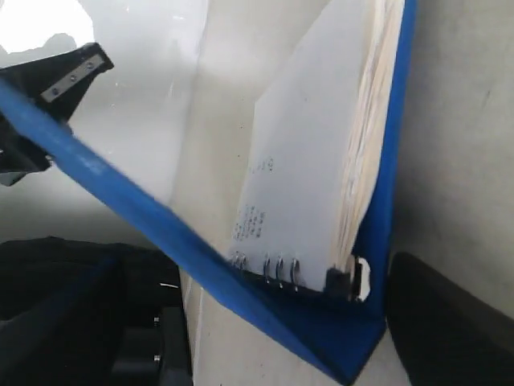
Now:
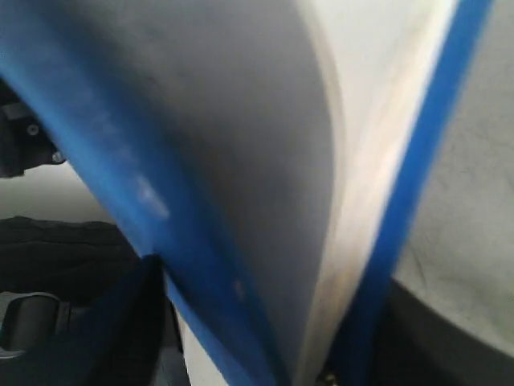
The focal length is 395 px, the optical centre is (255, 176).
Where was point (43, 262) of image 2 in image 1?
[66, 281]
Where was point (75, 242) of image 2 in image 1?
[96, 263]
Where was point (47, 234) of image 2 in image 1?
[72, 255]
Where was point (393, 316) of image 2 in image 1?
on the gripper
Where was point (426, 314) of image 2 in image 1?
on the gripper
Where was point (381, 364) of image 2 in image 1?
on the gripper
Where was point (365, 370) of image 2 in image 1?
on the gripper
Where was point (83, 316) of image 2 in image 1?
on the gripper
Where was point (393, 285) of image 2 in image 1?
on the gripper
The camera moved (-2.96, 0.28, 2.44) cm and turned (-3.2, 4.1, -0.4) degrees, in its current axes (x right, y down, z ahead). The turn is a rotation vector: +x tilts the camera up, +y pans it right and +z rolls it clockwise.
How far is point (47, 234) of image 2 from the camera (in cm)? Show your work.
Match in image 1: (72, 255)
Lens distortion: small
Without the rotation = (72, 255) rotated by (3.2, -4.1, 0.4) degrees = (38, 233)
Disparity in x = 38 - 47 = -9 px, too small to triangulate
Depth ≈ 61.1 cm
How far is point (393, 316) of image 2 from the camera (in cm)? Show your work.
Match in image 1: it moves with the camera, so can't triangulate
Depth ≈ 8.2 cm
